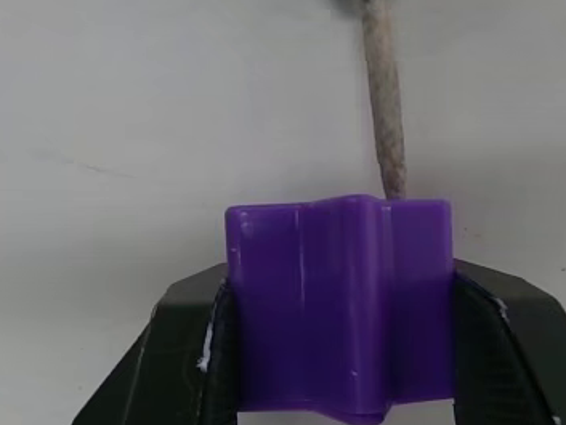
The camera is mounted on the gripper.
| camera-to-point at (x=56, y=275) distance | 4.2 inches. |
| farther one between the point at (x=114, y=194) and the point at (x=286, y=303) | The point at (x=114, y=194). |
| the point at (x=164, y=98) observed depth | 4.2 inches. |
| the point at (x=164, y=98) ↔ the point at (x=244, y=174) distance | 0.7 inches. |
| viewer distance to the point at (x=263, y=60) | 4.2 inches. |
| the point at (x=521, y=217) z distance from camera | 4.1 inches. |
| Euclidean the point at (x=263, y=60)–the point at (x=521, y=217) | 2.0 inches. |
